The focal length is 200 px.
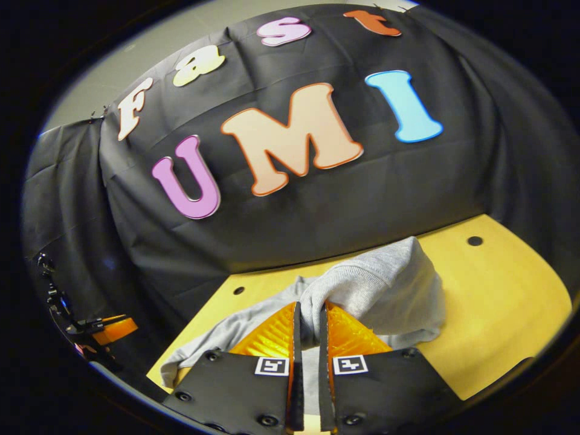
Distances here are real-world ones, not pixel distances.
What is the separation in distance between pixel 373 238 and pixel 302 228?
239 millimetres

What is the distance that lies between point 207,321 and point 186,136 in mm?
720

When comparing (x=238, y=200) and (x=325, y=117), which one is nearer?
(x=325, y=117)

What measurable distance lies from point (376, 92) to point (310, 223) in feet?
1.75

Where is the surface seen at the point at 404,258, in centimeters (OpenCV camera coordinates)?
(9.4, 3.9, 13.7)

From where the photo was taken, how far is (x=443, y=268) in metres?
0.37

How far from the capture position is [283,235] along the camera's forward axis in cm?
66.2

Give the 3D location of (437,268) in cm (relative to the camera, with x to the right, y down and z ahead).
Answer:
(37.9, 15.0, 38.0)

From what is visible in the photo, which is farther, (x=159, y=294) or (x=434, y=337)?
(x=159, y=294)

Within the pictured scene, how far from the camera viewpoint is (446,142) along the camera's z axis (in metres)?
0.42

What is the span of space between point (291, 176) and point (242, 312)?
0.50m

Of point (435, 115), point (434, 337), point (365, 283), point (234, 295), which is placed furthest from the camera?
point (234, 295)

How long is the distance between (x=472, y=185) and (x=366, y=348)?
71.1 cm

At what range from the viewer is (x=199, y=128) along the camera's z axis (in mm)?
567

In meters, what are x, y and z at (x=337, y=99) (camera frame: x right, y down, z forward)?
(0.130, -0.406, 0.471)

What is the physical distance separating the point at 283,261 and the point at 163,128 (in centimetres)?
74.7

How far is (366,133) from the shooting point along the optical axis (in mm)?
486

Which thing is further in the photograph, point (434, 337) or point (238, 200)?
point (238, 200)

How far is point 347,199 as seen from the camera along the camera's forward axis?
0.57m

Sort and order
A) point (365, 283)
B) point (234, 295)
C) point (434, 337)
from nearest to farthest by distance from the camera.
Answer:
point (365, 283), point (434, 337), point (234, 295)

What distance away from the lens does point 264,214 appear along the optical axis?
2.127 feet

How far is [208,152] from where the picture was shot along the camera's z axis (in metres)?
0.60

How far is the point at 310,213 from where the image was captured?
2.005ft
